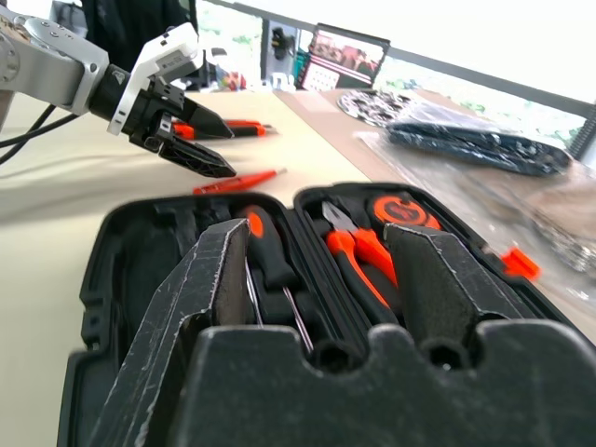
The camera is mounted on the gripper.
Input: what depth is pixel <229, 380> at
I need it in cm. Tell me briefly.
Output: Somewhere near 5.5 cm.
Input: Please tell me the depth of pixel <122, 161> as seen from the camera. I need it in cm. Tell me briefly.
Output: Maybe 40.3 cm.
Input: Taking 50 cm as the threshold, is pixel <252, 321> beyond it from the camera? (yes/no)
Output: No.
Input: Which one is more in the foreground, pixel <20, 221> or pixel <526, 299>? Answer in a sentence.
Output: I'd say pixel <526, 299>.
Input: From the camera, how far is pixel <395, 225>? I need it in cm. Answer in a sentence.
Output: The camera is 11.0 cm from pixel <395, 225>.
Input: Estimate how far from the lens pixel <525, 150> is. I need it in cm. Tell me briefly.
Output: Close to 43.3 cm.
Input: Pixel <229, 380> to pixel <526, 299>, how far? I need it in cm. Answer in a sentence.
Output: It's about 26.1 cm.
